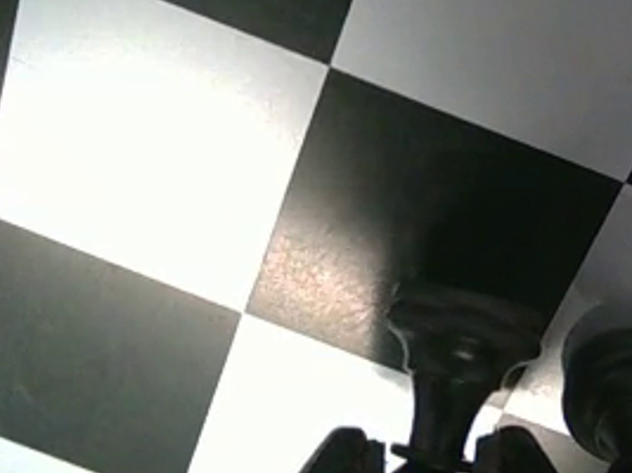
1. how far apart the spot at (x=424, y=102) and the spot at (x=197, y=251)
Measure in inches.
About 1.2in
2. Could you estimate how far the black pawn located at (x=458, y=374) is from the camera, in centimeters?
About 9.1cm
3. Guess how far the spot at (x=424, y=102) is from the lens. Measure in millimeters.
About 90mm
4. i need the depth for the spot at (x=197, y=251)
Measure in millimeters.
About 105mm
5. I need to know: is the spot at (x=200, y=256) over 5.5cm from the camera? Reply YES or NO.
YES
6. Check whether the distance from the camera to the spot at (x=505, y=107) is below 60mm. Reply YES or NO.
NO
